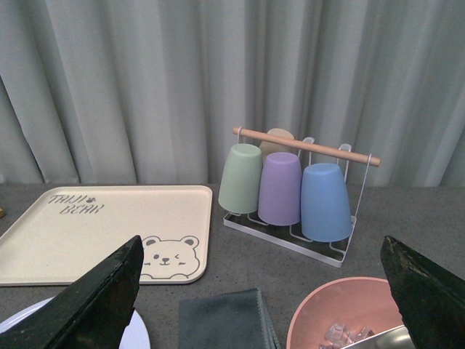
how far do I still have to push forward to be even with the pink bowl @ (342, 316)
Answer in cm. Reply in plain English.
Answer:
Looking down the gripper's axis, the fingertips are behind the pink bowl @ (342, 316) by 14 centimeters.
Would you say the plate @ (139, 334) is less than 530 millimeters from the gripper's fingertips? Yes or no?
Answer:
Yes
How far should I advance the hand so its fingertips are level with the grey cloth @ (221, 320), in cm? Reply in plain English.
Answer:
The remaining forward travel before the fingers are even with the grey cloth @ (221, 320) is 16 centimeters.
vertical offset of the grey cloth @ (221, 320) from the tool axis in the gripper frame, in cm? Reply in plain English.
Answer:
In the gripper's frame, the vertical correction needed to align with the grey cloth @ (221, 320) is 28 centimeters down.
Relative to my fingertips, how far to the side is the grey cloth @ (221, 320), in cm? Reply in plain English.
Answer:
The side offset from the fingertips to the grey cloth @ (221, 320) works out to 2 centimeters left.
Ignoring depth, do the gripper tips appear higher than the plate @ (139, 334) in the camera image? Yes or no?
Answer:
Yes.
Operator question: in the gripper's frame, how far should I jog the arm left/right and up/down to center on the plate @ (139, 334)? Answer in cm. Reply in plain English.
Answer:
To line the gripper up with the plate @ (139, 334) in its own frame, it should move 12 centimeters left and 27 centimeters down.
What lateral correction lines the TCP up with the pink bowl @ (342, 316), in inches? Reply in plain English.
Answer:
I need to move sideways to line up with the pink bowl @ (342, 316), and the move is 5 inches right.
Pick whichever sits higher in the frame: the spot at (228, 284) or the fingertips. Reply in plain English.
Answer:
The fingertips are higher in the frame.
